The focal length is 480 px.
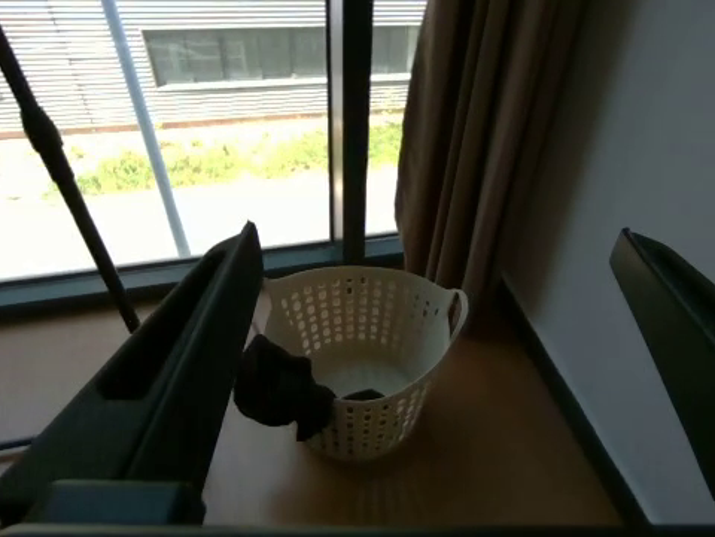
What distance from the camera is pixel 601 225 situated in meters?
0.967

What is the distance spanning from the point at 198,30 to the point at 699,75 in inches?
46.82

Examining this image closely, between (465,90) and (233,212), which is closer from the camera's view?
(465,90)

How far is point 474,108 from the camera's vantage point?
3.335 feet

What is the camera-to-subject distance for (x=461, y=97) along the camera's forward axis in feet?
3.355

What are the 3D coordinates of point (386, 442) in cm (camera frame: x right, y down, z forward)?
(7.0, 39.6, 110.0)

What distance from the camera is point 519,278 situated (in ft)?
4.447

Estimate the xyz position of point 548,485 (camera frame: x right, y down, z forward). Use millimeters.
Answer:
(448, 507, 1084)

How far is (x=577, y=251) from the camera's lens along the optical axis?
106.4 centimetres

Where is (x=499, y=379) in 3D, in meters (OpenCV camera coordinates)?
(0.397, 0.307, 1.305)

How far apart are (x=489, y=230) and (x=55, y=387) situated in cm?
120.1

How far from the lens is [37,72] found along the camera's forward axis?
1327 millimetres

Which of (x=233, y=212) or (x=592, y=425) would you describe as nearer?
(x=592, y=425)

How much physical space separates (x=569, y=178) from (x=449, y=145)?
0.949 feet

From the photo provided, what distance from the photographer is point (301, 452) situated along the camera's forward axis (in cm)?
117.1

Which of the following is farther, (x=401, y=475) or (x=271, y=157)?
(x=271, y=157)

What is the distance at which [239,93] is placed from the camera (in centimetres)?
145.2

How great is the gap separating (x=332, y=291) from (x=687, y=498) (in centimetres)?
87.4

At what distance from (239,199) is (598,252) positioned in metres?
1.158

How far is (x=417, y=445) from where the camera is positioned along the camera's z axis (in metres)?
1.171

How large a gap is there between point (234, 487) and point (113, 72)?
3.676 feet
